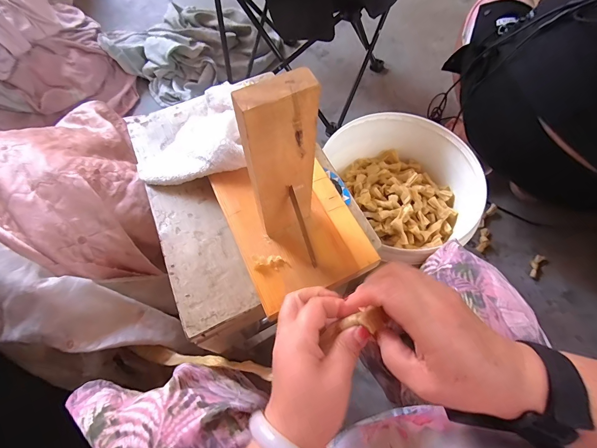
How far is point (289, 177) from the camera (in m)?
0.241
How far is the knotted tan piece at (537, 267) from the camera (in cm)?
86.9
